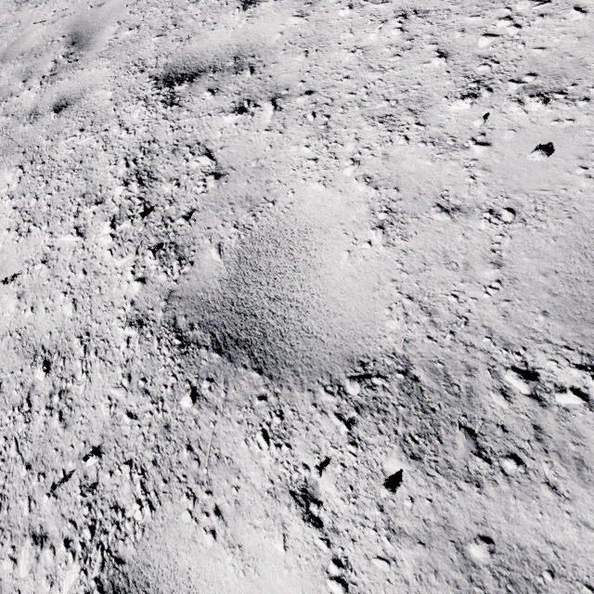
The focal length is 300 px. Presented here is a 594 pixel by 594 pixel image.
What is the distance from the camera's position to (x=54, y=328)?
170 centimetres

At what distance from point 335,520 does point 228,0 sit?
3806mm

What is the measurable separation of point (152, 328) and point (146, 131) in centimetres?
155

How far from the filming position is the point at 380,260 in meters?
1.25

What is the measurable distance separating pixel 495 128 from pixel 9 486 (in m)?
2.77

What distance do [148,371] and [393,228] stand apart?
130 cm

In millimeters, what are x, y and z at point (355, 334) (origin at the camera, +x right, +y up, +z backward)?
(229, -149, -1175)

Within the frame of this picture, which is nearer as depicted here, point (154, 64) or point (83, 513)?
point (83, 513)

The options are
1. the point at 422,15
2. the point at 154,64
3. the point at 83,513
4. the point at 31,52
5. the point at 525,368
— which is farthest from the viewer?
the point at 31,52

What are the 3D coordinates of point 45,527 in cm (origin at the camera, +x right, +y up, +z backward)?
(-108, -99, -127)

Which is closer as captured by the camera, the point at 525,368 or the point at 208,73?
the point at 525,368

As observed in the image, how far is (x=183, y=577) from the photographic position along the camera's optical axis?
105cm

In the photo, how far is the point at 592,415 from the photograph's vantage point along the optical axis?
0.88 metres

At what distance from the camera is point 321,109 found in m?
1.69

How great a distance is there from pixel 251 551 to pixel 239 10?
358cm

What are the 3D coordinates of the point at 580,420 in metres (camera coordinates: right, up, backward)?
(0.84, -0.37, -0.88)

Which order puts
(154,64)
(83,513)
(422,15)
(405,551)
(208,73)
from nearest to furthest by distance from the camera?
(405,551)
(83,513)
(422,15)
(208,73)
(154,64)

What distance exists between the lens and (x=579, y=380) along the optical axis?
917mm

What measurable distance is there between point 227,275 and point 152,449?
83 centimetres

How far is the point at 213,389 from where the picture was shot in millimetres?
1272

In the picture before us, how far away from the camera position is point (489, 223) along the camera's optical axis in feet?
3.85

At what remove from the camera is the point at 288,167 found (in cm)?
160

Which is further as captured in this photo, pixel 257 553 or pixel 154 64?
pixel 154 64
